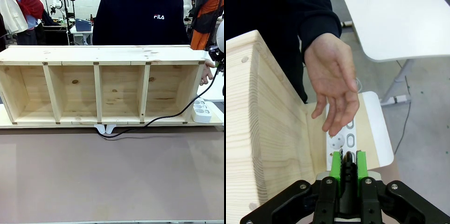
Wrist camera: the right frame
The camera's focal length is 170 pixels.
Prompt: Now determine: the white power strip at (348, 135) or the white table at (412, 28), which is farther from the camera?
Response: white table

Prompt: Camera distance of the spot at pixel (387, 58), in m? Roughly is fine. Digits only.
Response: 0.55

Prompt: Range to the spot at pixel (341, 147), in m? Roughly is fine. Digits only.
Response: 0.37

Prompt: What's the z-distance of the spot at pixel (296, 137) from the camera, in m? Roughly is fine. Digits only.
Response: 0.30

